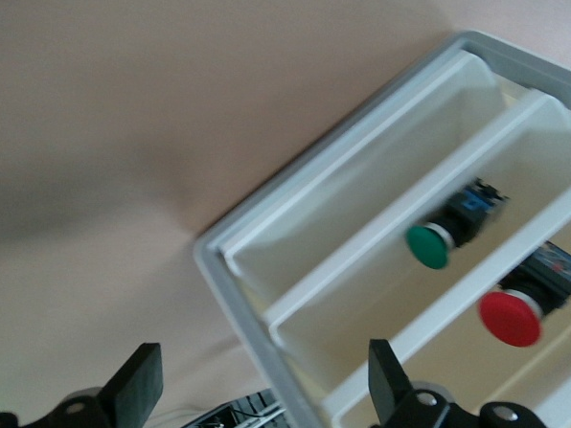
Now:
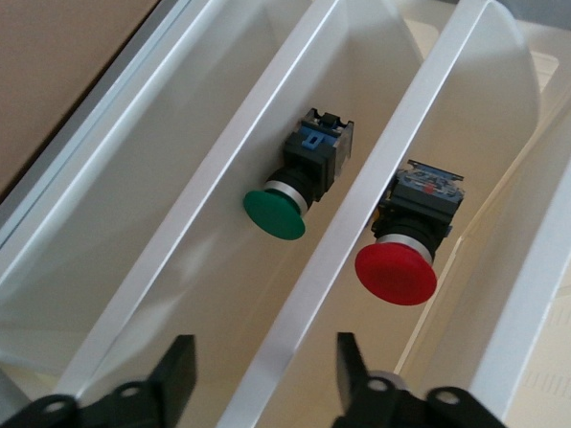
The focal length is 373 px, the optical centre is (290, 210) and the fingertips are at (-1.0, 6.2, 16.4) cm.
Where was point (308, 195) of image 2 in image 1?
[457, 241]
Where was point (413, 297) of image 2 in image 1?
[516, 340]
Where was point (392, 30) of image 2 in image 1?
[564, 139]
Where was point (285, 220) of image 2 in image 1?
[433, 253]
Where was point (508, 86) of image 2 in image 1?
out of view
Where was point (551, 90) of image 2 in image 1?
out of view
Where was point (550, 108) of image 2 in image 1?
out of view
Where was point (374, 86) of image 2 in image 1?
[535, 173]
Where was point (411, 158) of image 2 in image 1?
[549, 240]
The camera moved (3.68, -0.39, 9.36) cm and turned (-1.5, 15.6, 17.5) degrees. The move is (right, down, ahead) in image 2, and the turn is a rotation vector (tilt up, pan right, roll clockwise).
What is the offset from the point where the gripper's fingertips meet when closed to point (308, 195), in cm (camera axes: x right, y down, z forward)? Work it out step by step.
Match in image 1: (457, 241)
Lens distortion: small
Without the rotation = (457, 241) rotated by (1.5, -15.6, -17.5) degrees = (347, 196)
Shift in x = 347 − 308 = 39 px
Pixels from centre = 347 − 290 = 57 px
Depth = (focal length × move right − pixels from centre × move ahead) ÷ shift = (373 × 3.68 − 57 × 9.36) ÷ 39 = (1372.64 − 533.52) ÷ 39 = 839.12 ÷ 39 = 21.5 cm
Right of the camera = (x − centre x) × depth ÷ focal length = (308 − 290) × 21.5 ÷ 373 = 1.0 cm
Down from the camera = (y − centre y) × depth ÷ focal length = (195 − 210) × 21.5 ÷ 373 = -0.9 cm
From the fingertips = (right, down, depth) − fingertips = (1.0, -0.9, 21.5) − (-1.0, 6.2, 16.4) = (2.0, -7.1, 5.1) cm
Between the fingers? no
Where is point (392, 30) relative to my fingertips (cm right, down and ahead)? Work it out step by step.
Match in image 1: (564, 139)
Lens distortion: small
Without the rotation = (564, 139) rotated by (1.5, -15.6, -17.5) degrees = (404, 84)
Shift in y = 84 − 30 = 54 px
Pixels from centre = 84 − 210 = -126 px
Depth = (focal length × move down − pixels from centre × move ahead) ÷ shift = (373 × (-0.39) − (-126) × 9.36) ÷ 54 = (-145.47 − (-1179.36)) ÷ 54 = 1033.89 ÷ 54 = 19.1 cm
Right of the camera ≈ 5.2 cm
Down from the camera ≈ -9.4 cm
From the fingertips = (right, down, depth) − fingertips = (5.2, -9.4, 19.1) − (-1.0, 6.2, 16.4) = (6.2, -15.6, 2.7) cm
Between the fingers? no
